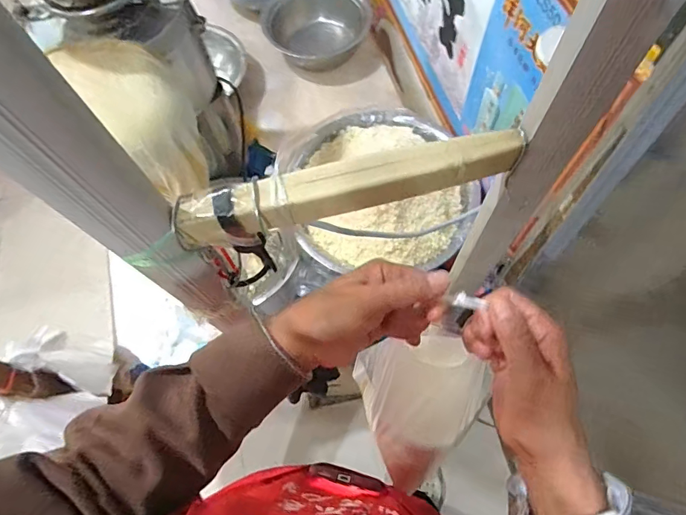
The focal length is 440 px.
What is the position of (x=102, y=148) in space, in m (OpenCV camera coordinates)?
(-0.134, -0.061, 0.246)

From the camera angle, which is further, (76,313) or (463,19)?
(76,313)

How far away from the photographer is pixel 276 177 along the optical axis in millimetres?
316

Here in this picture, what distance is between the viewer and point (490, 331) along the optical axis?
0.304 m

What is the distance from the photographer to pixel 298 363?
0.315 m

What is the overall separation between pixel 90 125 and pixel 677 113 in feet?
1.504

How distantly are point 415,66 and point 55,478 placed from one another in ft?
3.647

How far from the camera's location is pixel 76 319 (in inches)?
70.49

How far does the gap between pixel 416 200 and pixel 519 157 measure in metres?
0.535

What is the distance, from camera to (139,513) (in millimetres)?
292

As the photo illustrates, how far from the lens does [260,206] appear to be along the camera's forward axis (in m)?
0.310

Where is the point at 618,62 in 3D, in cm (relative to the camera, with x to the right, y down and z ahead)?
(16.1, -11.4, 25.0)

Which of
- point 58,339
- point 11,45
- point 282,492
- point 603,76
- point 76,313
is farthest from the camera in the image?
point 76,313

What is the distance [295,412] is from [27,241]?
3.772ft

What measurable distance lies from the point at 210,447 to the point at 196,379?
0.158 ft

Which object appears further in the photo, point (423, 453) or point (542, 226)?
point (542, 226)

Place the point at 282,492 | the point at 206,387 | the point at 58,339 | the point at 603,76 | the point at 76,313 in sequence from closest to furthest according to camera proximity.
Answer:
the point at 603,76 < the point at 206,387 < the point at 282,492 < the point at 58,339 < the point at 76,313

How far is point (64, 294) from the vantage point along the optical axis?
5.700ft

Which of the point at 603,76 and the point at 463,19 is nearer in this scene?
the point at 603,76

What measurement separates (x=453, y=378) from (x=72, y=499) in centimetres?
34.0

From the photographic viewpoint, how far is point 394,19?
46.83 inches

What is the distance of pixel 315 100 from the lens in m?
1.196

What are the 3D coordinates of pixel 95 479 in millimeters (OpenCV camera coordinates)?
(-159, 142, 289)
